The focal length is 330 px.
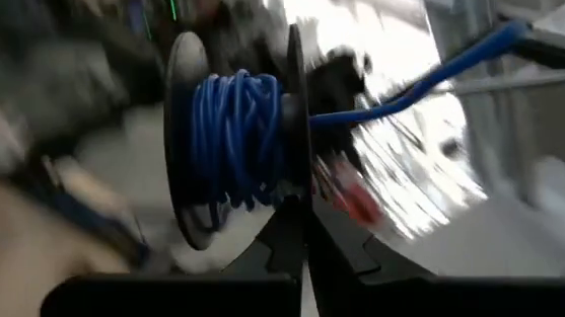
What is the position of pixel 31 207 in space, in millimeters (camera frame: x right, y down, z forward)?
(-520, 101, 657)

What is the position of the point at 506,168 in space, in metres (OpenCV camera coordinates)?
(2.270, 0.102, 3.391)

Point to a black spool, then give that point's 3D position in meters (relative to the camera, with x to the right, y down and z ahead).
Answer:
[237, 140], at (-0.014, -0.006, 0.100)

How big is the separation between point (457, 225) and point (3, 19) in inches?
165.08

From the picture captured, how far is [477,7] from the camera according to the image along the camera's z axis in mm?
2521

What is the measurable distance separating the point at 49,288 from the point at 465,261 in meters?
3.50

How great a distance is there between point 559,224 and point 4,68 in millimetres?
4392

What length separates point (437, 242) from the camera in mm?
3475

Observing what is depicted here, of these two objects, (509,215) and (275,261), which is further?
(509,215)

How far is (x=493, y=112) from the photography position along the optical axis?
10.641ft

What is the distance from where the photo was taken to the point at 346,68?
0.38 m

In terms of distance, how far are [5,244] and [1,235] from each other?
0.060 ft

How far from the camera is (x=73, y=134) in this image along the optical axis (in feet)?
2.09

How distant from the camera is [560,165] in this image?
127.66 inches

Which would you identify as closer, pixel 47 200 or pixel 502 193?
pixel 47 200

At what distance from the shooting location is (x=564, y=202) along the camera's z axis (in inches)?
120.34

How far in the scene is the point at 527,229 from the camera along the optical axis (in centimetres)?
310.0

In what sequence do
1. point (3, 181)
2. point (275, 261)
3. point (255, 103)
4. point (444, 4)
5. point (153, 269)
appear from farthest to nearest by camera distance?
point (444, 4)
point (153, 269)
point (3, 181)
point (255, 103)
point (275, 261)
